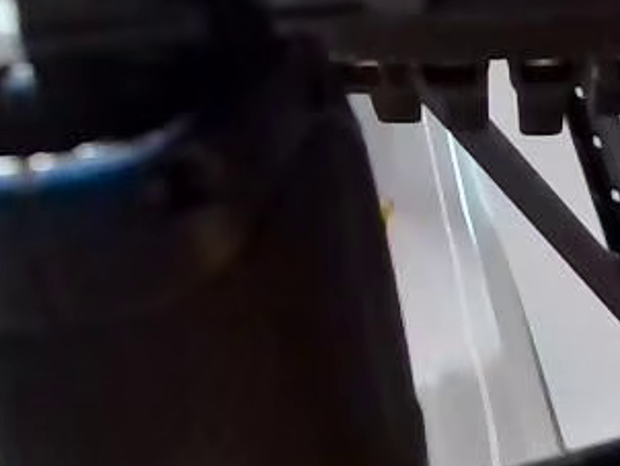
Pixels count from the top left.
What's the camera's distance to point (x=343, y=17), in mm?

about 50 millimetres

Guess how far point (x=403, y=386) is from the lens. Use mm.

about 72 millimetres

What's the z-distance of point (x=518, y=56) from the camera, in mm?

about 54 millimetres

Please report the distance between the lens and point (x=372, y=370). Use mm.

about 67 millimetres

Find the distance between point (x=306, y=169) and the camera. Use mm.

about 60 millimetres

